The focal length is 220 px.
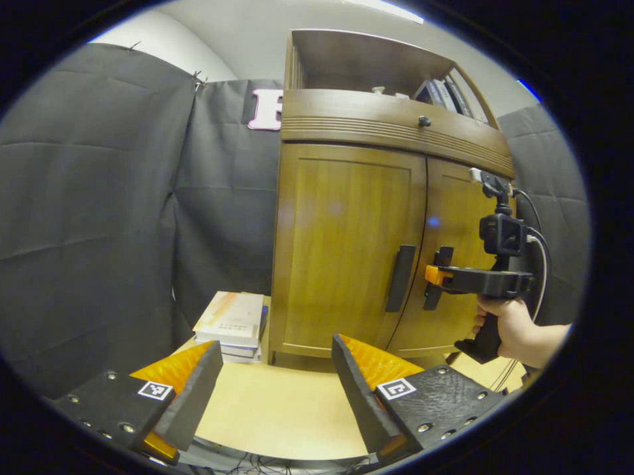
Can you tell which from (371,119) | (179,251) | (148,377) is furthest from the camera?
(179,251)

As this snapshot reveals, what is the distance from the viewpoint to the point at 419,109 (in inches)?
13.63

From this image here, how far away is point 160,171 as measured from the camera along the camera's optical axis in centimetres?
66.4

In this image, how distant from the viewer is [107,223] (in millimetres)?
452

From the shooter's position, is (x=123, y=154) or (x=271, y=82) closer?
(x=123, y=154)

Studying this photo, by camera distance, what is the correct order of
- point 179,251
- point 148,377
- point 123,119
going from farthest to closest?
point 179,251, point 123,119, point 148,377

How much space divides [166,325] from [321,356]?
725mm

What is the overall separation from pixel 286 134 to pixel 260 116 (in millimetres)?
728

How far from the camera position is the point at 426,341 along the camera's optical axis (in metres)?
0.431

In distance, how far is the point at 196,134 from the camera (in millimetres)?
790

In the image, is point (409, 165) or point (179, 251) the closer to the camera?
point (409, 165)

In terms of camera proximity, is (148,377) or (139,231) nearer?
(148,377)

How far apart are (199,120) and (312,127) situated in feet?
2.713

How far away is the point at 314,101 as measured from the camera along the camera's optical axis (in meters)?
0.360

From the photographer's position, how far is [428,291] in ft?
1.267

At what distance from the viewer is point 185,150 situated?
0.785 metres

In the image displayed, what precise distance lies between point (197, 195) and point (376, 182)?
2.584ft

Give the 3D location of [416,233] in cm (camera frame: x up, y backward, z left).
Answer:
(1.0, -39.1, -20.1)

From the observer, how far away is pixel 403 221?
39.0cm

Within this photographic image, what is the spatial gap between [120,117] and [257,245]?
902 millimetres

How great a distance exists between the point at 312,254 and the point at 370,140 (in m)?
0.284

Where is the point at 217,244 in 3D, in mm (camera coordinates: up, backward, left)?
(-35, -874, 445)

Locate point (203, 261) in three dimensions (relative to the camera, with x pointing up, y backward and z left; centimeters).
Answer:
(-12.8, -86.4, 52.0)
